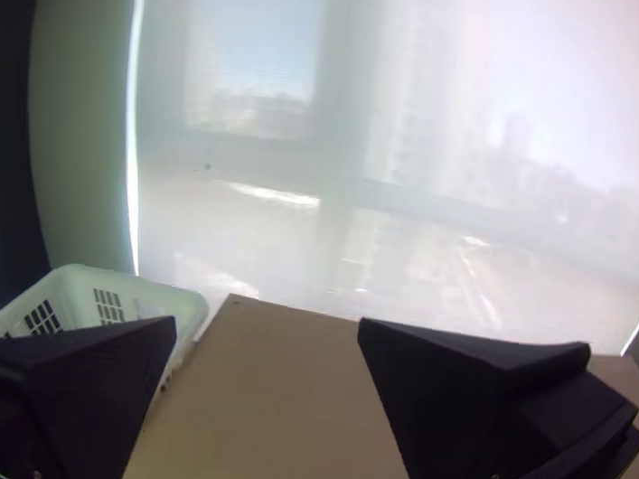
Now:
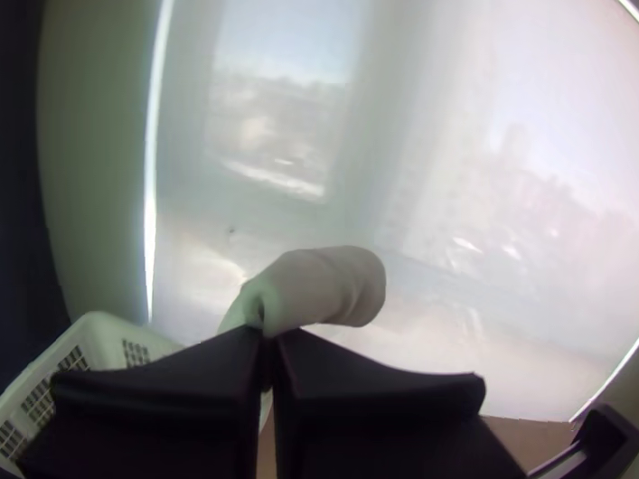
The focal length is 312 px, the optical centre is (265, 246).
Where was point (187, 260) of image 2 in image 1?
[168, 211]
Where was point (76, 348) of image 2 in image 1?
[45, 301]
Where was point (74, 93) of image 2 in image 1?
[57, 68]
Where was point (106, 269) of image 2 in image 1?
[91, 241]
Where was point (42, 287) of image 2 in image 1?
[32, 274]
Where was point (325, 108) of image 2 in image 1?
[288, 28]
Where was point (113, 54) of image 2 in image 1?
[91, 25]
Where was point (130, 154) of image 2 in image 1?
[109, 111]
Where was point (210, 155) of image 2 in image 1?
[183, 94]
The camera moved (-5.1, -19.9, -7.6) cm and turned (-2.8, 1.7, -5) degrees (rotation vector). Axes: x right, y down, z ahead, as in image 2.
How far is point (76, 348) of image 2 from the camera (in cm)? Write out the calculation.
In image 1: (45, 301)
Lens distortion: too large to triangulate
Depth ≈ 62.7 cm
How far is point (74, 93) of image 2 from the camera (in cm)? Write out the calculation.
In image 1: (57, 68)
Lens distortion: too large to triangulate
Depth ≈ 75.5 cm
